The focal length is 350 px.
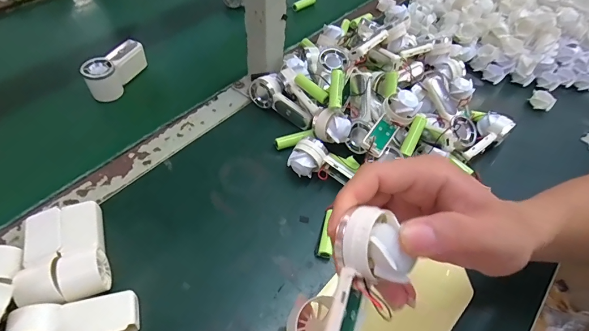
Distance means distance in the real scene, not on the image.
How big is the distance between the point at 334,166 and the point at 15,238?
333 mm

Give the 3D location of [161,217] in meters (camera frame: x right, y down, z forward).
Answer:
(-0.139, 0.055, 0.365)

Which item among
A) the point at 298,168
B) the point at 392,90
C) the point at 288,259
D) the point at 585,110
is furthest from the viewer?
the point at 585,110

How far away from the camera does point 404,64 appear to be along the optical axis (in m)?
0.449

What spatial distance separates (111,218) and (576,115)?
0.630 meters

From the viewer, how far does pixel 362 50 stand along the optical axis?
1.384 ft

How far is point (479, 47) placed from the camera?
544 millimetres

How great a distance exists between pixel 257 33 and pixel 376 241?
0.341m

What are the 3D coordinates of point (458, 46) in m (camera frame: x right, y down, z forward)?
(0.255, -0.185, 0.545)

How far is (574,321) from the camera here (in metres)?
0.735

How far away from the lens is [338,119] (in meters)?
0.401

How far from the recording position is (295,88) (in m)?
0.436

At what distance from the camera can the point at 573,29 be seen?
1.885 feet

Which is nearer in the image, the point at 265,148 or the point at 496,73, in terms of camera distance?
the point at 265,148

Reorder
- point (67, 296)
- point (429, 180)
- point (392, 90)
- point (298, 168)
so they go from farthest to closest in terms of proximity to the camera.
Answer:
1. point (392, 90)
2. point (298, 168)
3. point (67, 296)
4. point (429, 180)

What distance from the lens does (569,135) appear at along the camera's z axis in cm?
49.3

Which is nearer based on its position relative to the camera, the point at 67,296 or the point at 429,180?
the point at 429,180

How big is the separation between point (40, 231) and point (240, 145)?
217 millimetres

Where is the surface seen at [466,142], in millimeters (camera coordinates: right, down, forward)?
(207, -28, 420)

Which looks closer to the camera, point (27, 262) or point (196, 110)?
point (27, 262)

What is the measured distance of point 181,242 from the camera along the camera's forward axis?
0.350 meters

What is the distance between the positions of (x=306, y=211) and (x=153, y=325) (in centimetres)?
18.2

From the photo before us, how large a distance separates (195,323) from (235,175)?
0.521 feet
